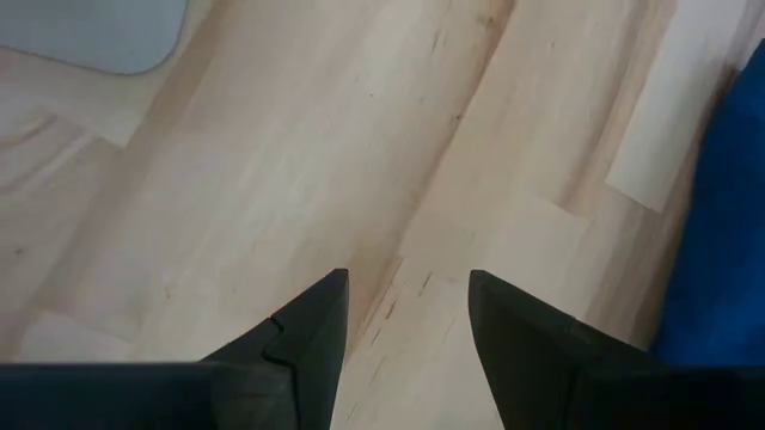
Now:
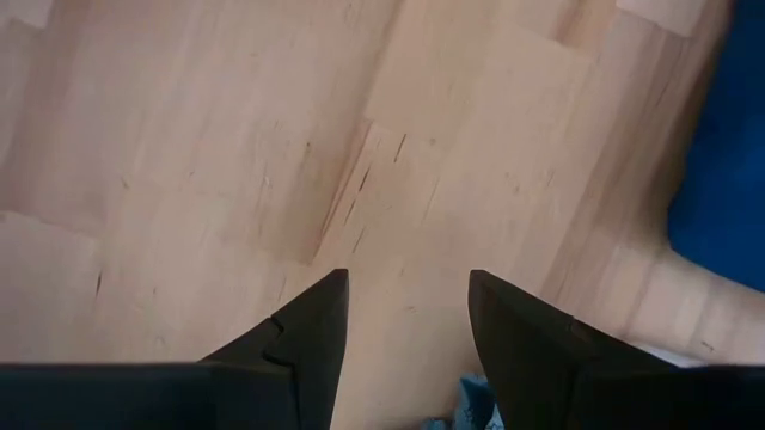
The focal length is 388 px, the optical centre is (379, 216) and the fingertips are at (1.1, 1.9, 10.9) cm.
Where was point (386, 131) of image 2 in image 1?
[415, 268]
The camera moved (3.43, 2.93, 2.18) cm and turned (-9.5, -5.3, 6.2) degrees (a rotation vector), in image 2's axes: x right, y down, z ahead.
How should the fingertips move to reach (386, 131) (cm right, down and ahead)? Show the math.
Same point in image 1: (415, 268)
Lens distortion: small
With the camera's turn undone = (415, 268) rotated by (9.5, 5.3, -6.2) degrees = (453, 198)
Shift in x = 453 - 386 = 67 px
Pixels from centre = 453 - 379 = 74 px
Depth = (focal length × move right - pixels from centre × move ahead) / shift = (388 × 3.43 - 74 × 2.18) / 67 = (1330.84 - 161.32) / 67 = 1169.52 / 67 = 17.5 cm
Right of the camera = (x - centre x) × depth / focal length = (386 - 379) × 17.5 / 388 = 0.3 cm
Down from the camera = (y - centre y) × depth / focal length = (131 - 216) × 17.5 / 388 = -3.8 cm
From the fingertips = (right, down, depth) - fingertips = (0.3, -3.8, 17.5) - (1.1, 1.9, 10.9) = (-0.8, -5.7, 6.6) cm
Between the fingers? no
